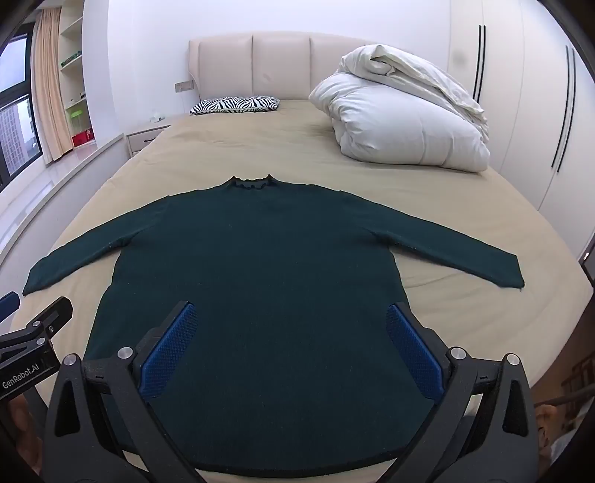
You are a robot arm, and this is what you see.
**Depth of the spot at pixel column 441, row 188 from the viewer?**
55.1 cm.

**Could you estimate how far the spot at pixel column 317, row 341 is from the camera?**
24.8 cm.

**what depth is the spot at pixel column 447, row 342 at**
23.6 cm.

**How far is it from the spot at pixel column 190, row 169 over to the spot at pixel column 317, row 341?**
57.8 cm.

